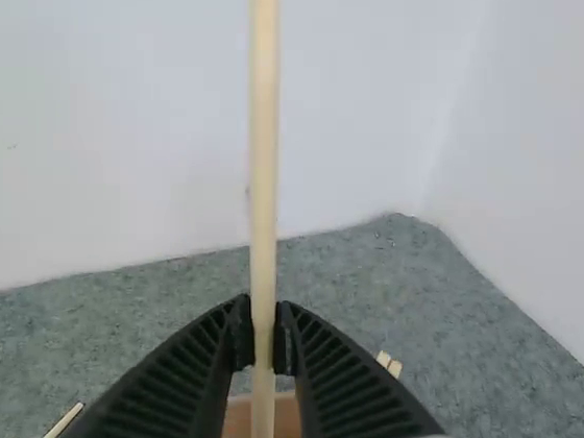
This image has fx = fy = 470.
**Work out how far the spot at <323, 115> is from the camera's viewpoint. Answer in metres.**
~0.47 m.

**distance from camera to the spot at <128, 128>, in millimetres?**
~399 mm.

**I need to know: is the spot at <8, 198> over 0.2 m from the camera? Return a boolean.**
True

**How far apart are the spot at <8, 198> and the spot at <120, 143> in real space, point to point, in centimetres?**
~10 cm.

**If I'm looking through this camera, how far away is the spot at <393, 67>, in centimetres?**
~46 cm.

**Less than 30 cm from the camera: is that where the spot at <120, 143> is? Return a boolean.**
False

